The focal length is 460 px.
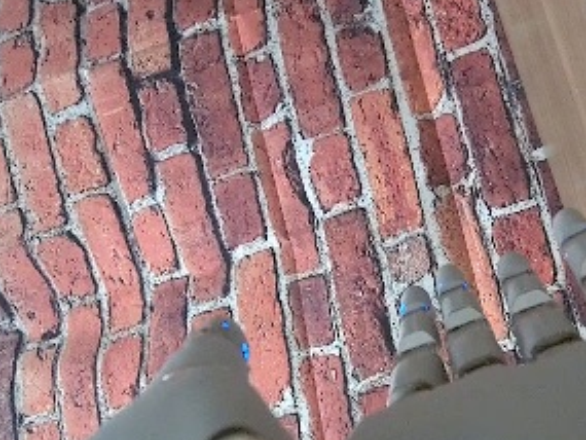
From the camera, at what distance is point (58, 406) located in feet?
2.345

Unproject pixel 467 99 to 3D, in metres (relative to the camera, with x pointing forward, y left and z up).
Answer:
(0.542, -0.215, 0.139)

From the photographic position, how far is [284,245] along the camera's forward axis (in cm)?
62.0

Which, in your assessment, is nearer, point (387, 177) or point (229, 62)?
point (387, 177)

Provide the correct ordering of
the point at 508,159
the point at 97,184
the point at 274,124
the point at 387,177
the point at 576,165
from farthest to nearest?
the point at 97,184, the point at 274,124, the point at 387,177, the point at 508,159, the point at 576,165

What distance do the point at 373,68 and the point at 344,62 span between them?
4.0 cm

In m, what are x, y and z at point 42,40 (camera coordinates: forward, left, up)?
(0.801, 0.339, 0.233)

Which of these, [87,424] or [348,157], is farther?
[87,424]

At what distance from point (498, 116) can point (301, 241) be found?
28.8 cm

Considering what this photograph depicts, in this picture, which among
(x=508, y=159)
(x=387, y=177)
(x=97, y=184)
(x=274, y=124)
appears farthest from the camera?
(x=97, y=184)

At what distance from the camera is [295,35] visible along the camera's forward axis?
653 mm

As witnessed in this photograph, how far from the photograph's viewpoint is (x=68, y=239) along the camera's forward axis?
74.5 centimetres

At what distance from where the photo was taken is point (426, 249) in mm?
530

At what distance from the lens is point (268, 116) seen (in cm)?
64.7

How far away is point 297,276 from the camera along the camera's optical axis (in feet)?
1.976

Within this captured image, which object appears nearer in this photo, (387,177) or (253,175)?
(387,177)

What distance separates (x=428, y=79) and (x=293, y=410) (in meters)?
0.417

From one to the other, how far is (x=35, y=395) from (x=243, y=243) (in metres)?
0.352

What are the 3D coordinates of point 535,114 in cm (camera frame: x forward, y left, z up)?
(48.2, -27.6, 11.5)

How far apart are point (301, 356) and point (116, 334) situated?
0.900 feet

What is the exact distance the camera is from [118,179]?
0.720 meters

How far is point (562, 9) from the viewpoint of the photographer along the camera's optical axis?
31.1 centimetres

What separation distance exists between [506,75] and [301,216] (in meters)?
0.306
